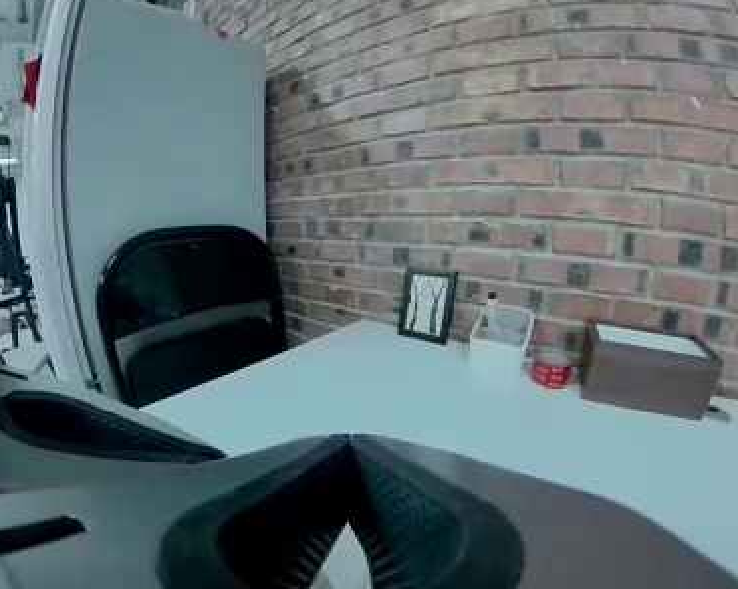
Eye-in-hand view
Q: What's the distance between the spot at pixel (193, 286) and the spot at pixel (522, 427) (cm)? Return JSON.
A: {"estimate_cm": 65.8}
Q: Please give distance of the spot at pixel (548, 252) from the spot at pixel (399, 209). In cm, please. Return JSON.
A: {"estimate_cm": 31.6}
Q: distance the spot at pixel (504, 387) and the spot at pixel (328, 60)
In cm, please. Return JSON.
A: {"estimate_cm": 84.8}
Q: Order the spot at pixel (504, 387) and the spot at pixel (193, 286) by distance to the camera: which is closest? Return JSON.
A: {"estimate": "spot at pixel (504, 387)"}
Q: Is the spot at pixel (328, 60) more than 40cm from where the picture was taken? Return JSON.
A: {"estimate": true}
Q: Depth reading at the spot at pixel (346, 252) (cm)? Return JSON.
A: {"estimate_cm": 74.7}
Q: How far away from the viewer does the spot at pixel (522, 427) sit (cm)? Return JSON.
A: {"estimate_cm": 34.2}
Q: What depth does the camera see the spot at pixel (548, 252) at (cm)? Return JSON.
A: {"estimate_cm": 48.9}
